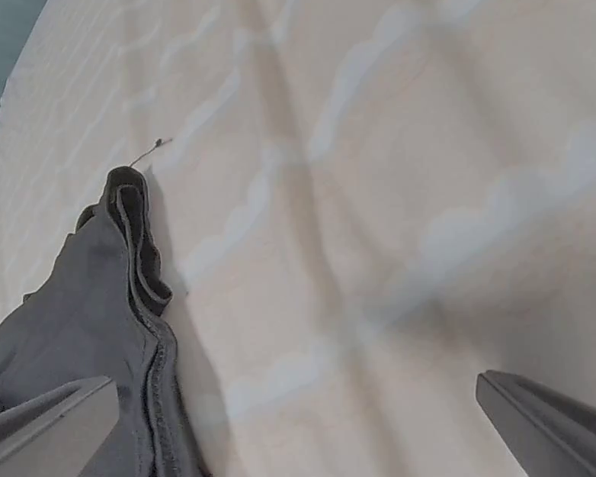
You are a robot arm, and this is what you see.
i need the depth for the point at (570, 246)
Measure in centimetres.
About 9.9 cm.
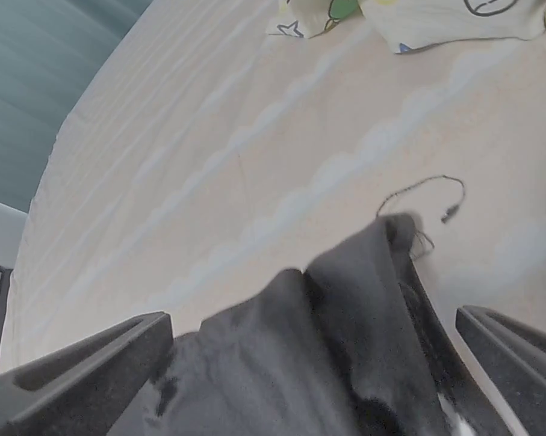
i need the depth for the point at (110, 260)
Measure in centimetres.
About 31.8 cm.
